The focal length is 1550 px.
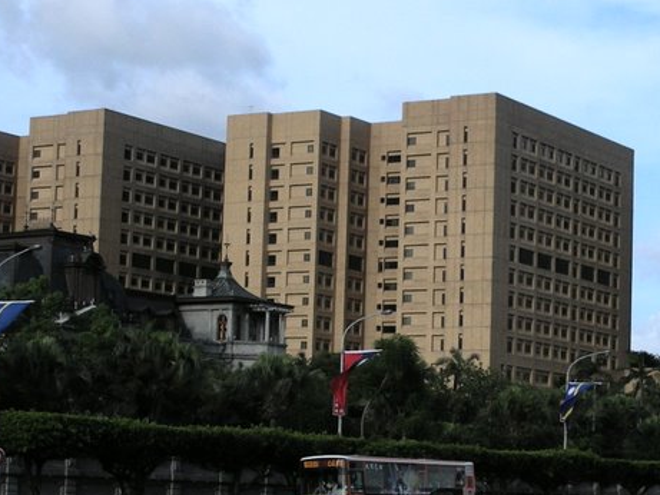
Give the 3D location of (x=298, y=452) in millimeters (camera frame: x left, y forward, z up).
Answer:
(1339, 65461, -8740)

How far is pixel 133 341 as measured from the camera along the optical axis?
7102 centimetres

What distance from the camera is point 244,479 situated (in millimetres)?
70748

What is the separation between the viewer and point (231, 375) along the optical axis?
7959 centimetres

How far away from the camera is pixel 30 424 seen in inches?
2194

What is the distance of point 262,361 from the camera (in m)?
78.7

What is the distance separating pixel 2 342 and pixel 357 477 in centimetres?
1967

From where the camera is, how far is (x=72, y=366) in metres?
67.6

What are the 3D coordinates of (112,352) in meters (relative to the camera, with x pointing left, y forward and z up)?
(9.88, 70.21, -4.79)

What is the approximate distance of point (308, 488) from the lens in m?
60.7

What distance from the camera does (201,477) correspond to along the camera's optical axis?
70156 mm

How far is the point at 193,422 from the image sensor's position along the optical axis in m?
74.2

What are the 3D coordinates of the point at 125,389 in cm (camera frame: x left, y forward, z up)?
(915, 6908, -638)

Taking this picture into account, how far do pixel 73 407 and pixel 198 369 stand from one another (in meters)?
7.63
